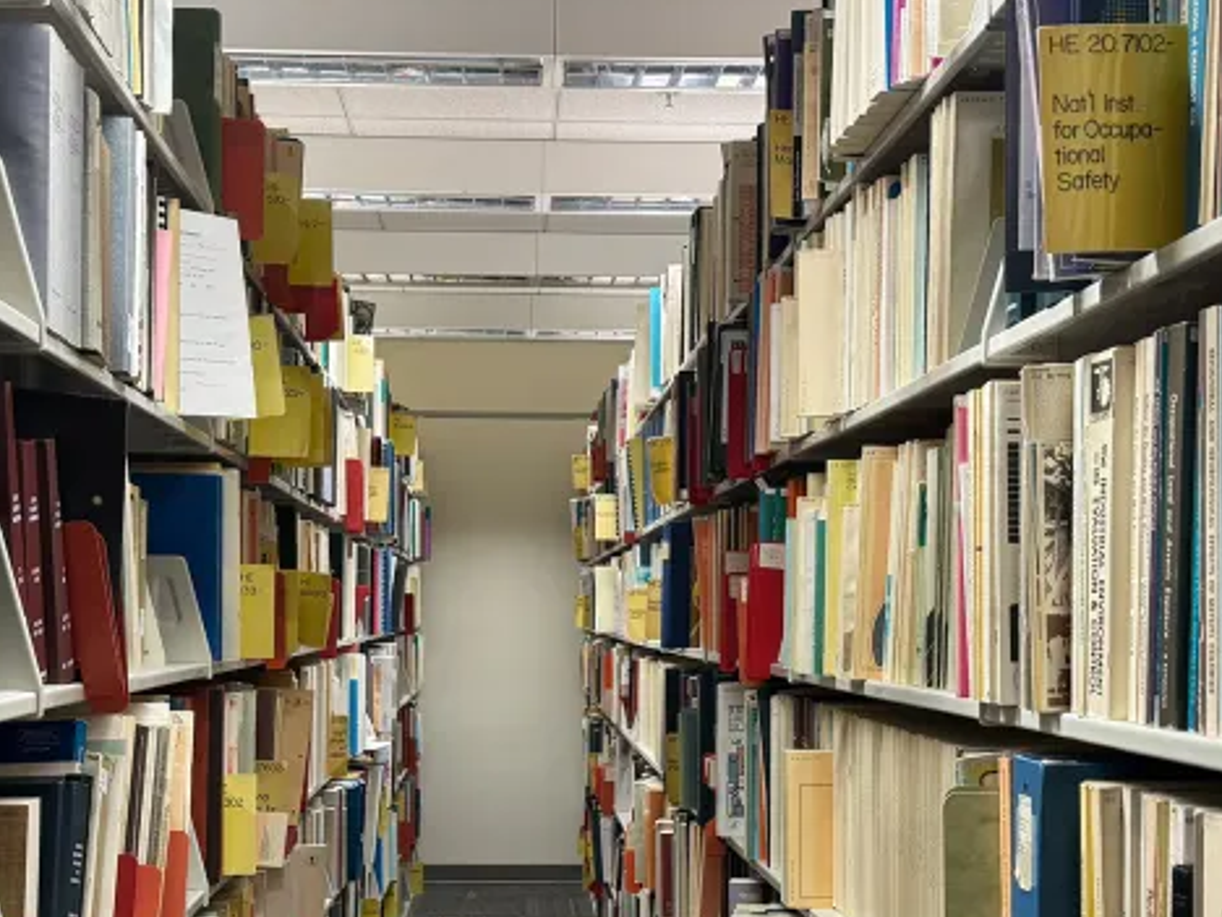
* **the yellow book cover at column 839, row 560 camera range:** 7.4 feet.
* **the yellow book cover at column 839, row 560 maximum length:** 0.7 feet.
